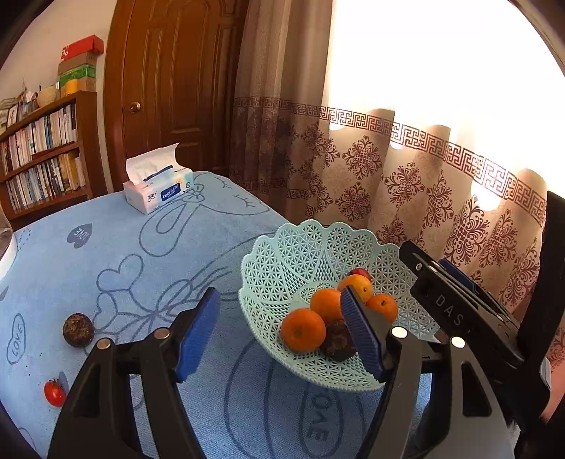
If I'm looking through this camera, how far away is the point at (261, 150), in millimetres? Around 922 millimetres.
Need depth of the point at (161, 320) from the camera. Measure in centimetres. Around 19.3 centimetres.
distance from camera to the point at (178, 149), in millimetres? Around 1135 millimetres.
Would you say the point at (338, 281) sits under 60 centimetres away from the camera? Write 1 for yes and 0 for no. 1
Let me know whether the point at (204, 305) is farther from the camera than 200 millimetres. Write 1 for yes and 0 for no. 0
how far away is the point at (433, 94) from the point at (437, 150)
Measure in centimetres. Around 14.9 centimetres.
